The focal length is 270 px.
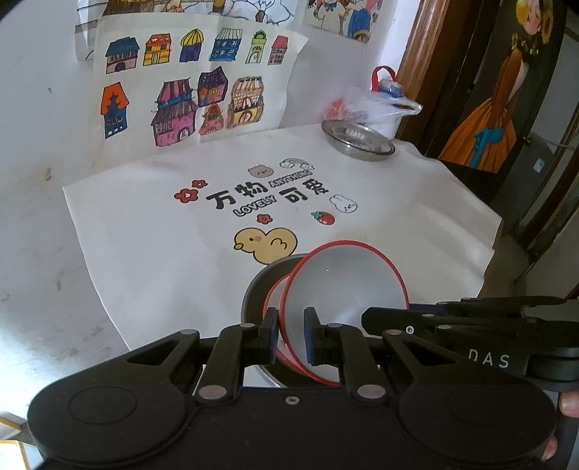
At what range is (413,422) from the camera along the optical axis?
0.045m

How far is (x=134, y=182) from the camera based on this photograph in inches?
12.65

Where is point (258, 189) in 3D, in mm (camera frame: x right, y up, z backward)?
(-48, 84, -368)

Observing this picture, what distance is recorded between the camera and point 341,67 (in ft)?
1.776

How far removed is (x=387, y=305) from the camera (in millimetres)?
175

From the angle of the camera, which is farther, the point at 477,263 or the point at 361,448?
the point at 477,263

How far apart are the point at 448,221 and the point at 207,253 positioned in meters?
0.401

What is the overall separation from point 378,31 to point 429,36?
140 millimetres

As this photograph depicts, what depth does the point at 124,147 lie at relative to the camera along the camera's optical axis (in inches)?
13.10

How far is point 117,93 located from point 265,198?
26.7cm

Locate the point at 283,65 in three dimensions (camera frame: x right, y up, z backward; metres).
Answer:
(-0.017, 0.358, -0.439)

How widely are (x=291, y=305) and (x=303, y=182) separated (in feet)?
0.936

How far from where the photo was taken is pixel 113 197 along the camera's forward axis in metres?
0.294

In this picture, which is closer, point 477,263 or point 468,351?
point 468,351

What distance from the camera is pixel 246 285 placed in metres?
0.254

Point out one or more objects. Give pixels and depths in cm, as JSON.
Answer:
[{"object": "plastic bag", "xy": [380, 105], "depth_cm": 52.5}, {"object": "white printed cloth", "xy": [163, 235], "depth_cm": 27.3}, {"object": "grey metal dish", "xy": [255, 289], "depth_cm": 19.2}]

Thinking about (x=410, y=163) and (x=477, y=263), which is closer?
(x=477, y=263)

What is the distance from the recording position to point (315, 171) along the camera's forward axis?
43.8 cm
